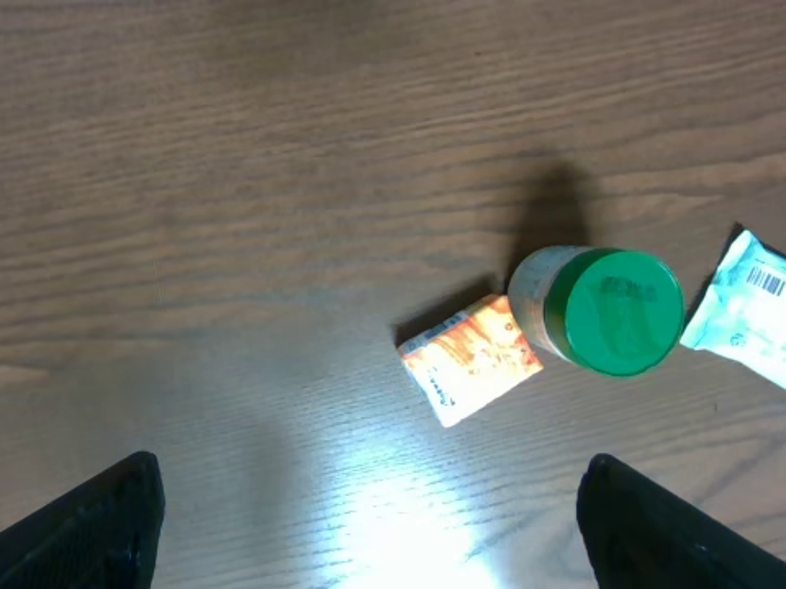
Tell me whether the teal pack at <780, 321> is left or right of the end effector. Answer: Right.
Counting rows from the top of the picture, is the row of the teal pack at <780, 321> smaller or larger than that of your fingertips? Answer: Smaller.
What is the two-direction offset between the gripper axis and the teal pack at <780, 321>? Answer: Right: 27.4 cm / down: 9.7 cm.
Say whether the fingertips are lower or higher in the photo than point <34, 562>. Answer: Higher.
